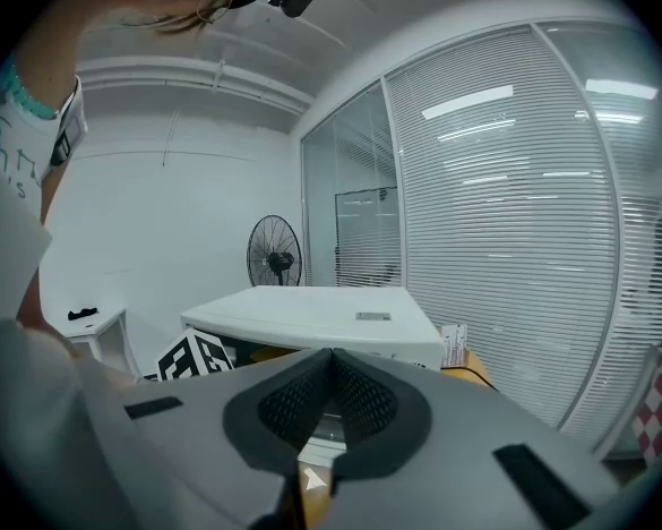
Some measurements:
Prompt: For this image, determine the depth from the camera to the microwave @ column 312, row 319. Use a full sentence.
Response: The distance from the camera to the microwave @ column 312, row 319 is 24.0 cm.

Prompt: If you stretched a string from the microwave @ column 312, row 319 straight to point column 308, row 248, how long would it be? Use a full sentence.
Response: The straight-line distance between the microwave @ column 312, row 319 and point column 308, row 248 is 153.9 cm.

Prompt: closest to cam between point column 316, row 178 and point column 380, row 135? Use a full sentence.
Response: For point column 316, row 178 versus point column 380, row 135, closer to the camera is point column 380, row 135.

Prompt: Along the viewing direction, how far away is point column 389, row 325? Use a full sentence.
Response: The camera sees point column 389, row 325 at a depth of 20.7 cm.

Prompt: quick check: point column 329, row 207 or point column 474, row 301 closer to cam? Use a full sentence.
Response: Between point column 329, row 207 and point column 474, row 301, the lens is nearest to point column 474, row 301.

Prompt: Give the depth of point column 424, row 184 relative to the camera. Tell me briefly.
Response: Point column 424, row 184 is at a depth of 78.1 cm.

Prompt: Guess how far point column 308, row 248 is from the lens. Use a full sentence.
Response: Measured from the camera, point column 308, row 248 is 174.5 cm away.

